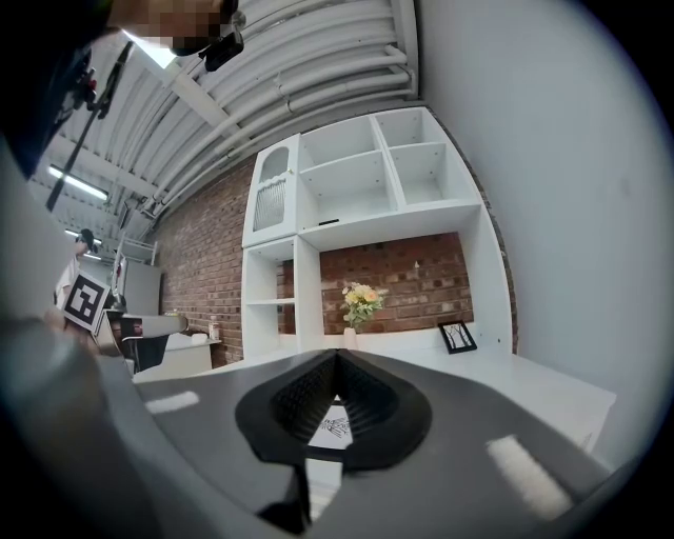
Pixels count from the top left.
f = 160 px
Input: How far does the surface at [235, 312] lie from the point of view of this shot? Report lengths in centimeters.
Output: 100.5 cm
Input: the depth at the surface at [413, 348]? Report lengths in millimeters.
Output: 591 mm
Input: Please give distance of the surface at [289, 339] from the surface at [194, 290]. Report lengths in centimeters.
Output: 121.6 cm
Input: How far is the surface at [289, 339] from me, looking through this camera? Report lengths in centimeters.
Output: 76.3 cm
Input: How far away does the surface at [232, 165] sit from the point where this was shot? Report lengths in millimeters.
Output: 1445 mm
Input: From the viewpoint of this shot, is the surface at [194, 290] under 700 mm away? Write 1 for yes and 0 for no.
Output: 0
